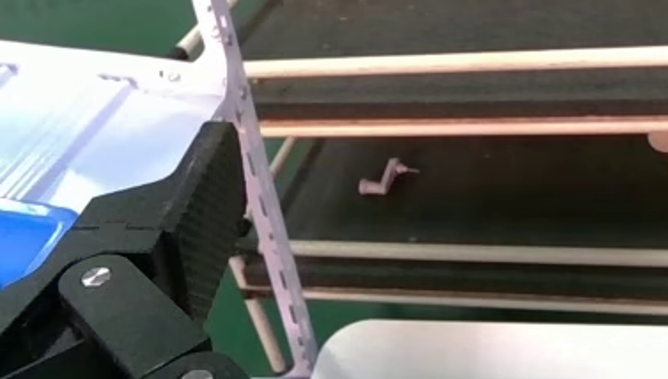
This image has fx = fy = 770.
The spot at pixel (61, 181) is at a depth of 60.4 centimetres.
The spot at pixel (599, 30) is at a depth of 120.3 centimetres.
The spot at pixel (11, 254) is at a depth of 48.5 centimetres.
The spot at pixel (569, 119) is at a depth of 105.0 centimetres.
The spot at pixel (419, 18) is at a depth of 137.2 centimetres.
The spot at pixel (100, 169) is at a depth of 61.5 centimetres.
